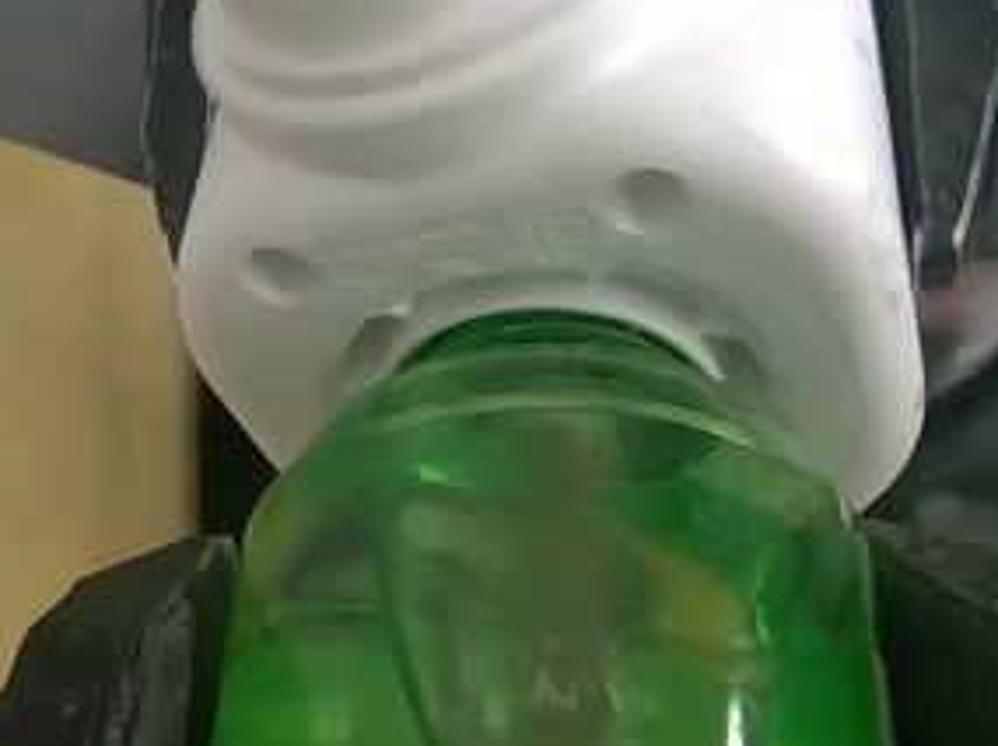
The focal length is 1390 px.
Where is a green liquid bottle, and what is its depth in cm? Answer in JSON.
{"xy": [544, 667], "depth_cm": 7.0}
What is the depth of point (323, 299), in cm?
9.3
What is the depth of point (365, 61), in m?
0.081
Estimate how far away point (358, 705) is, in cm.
7.2
